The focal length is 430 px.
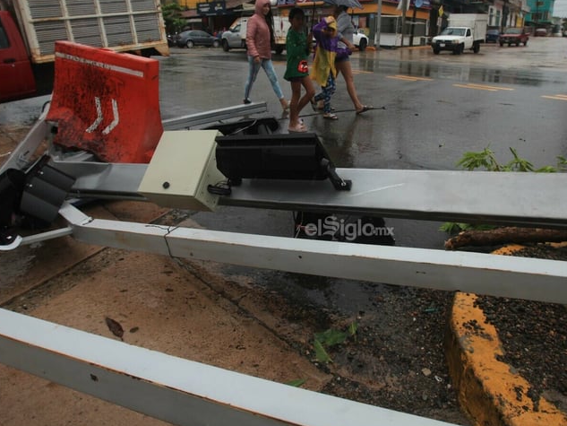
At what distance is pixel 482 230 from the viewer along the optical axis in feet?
9.08

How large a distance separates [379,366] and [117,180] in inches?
79.3

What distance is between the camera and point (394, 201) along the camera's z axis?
6.78ft

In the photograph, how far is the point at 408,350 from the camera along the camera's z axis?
2.19m

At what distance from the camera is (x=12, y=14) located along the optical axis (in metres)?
7.29

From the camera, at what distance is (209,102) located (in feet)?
27.5

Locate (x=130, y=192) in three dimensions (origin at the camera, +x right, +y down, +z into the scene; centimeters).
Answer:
(-99, -14, 283)

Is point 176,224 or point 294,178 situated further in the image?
point 176,224

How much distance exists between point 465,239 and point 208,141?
5.68ft

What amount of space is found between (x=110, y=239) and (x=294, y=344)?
1137 mm

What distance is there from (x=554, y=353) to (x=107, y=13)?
859 cm

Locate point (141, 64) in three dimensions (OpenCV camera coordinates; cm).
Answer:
(-109, -115, 326)

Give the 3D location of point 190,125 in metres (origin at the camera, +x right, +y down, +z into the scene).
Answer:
(-1.06, -1.02, 4.92)

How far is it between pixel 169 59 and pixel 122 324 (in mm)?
18084

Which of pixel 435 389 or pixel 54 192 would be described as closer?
pixel 435 389

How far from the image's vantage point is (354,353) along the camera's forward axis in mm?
2192

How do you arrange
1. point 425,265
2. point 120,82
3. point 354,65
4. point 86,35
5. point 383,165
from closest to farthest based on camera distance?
1. point 425,265
2. point 120,82
3. point 383,165
4. point 86,35
5. point 354,65

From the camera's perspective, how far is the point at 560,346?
1.89 meters

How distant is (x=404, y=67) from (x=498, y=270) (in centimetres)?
1529

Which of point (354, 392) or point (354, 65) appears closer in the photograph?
point (354, 392)

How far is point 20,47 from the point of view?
22.9 feet

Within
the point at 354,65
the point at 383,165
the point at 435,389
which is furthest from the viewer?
the point at 354,65

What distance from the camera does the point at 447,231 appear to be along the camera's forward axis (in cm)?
321
